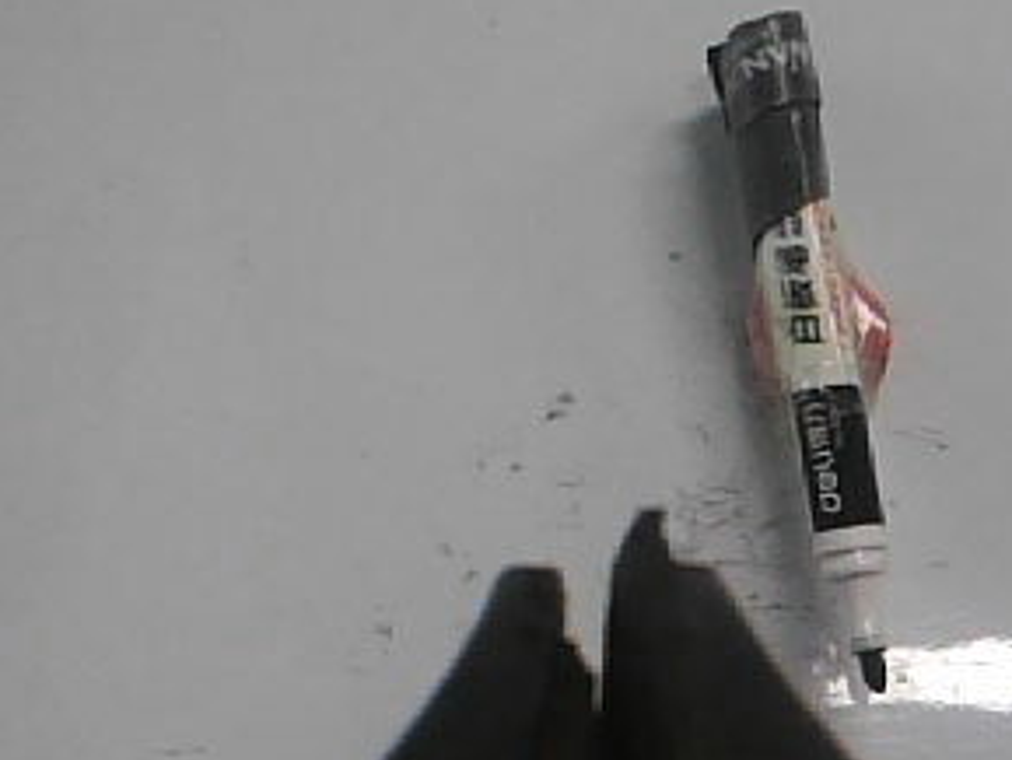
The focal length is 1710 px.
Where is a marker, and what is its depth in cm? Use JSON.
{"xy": [817, 320], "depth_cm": 33.7}
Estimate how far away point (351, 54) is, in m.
0.388
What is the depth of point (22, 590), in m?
0.358
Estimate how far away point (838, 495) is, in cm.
32.9
